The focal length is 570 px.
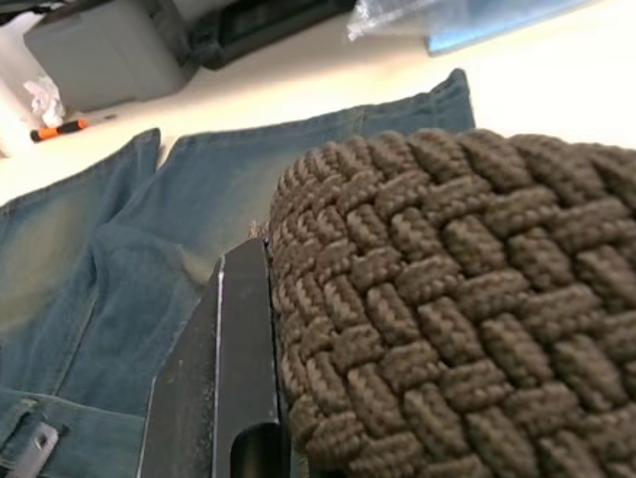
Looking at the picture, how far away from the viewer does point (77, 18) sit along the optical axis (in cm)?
60.7

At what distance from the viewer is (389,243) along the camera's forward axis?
0.06 meters

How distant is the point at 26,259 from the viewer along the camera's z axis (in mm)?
515

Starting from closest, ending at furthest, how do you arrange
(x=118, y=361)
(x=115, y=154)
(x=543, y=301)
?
1. (x=543, y=301)
2. (x=118, y=361)
3. (x=115, y=154)

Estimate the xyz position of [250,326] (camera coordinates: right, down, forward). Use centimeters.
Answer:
(-0.8, 1.1, 6.8)

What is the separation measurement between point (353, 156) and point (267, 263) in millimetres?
19

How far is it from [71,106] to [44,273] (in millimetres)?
315

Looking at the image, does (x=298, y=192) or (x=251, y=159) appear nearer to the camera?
(x=298, y=192)

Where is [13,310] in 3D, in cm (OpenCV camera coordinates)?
(-26.1, 6.1, 46.3)

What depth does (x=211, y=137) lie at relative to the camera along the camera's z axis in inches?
20.95

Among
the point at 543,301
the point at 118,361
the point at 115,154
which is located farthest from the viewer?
the point at 115,154

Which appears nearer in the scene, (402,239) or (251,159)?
(402,239)

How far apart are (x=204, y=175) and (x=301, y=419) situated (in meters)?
0.46

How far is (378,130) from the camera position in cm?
44.7

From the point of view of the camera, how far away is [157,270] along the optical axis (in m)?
0.41

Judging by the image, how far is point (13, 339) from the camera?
43.1 cm

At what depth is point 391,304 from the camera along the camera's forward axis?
60mm

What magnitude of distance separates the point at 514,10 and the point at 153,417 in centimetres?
49.8

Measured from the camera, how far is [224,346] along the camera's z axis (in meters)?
0.07

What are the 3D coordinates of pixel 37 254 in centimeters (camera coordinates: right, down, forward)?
(-26.7, 1.5, 51.4)

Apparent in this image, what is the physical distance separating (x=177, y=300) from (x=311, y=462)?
344mm

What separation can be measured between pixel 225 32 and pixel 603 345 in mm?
651
